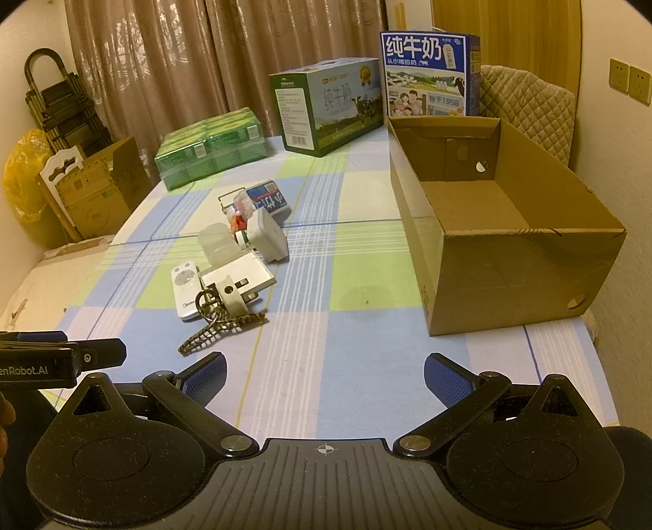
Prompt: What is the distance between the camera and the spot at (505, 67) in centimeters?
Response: 55.8 centimeters

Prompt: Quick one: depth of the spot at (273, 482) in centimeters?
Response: 4.6 centimeters

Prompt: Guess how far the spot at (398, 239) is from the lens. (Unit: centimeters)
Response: 42.2 centimeters

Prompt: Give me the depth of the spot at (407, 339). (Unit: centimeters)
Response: 30.6 centimeters

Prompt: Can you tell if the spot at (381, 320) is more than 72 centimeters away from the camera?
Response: no

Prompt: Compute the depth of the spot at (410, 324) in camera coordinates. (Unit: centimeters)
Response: 31.9 centimeters

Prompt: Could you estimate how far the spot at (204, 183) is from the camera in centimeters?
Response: 65.6 centimeters

